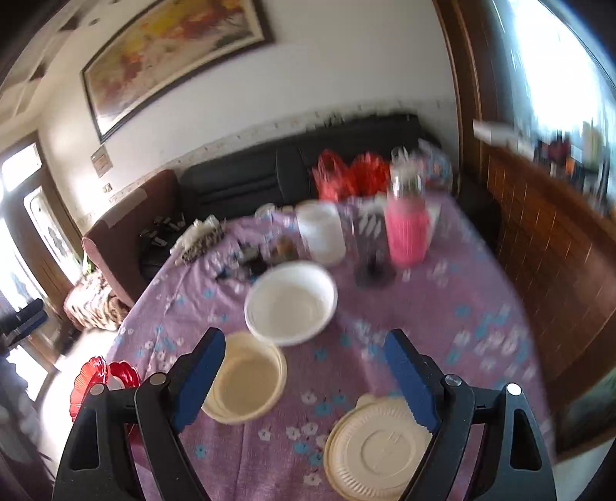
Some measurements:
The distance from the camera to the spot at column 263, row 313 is 407 millimeters.
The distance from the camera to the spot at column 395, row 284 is 419 millimeters.
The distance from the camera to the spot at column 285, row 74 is 1224 millimeters.
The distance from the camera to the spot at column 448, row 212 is 531 millimeters.
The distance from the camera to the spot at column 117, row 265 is 1170 millimeters.
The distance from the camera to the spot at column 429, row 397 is 63 millimeters.
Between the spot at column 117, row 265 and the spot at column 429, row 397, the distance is 1661 millimeters.
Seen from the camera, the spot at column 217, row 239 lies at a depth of 717 millimeters.
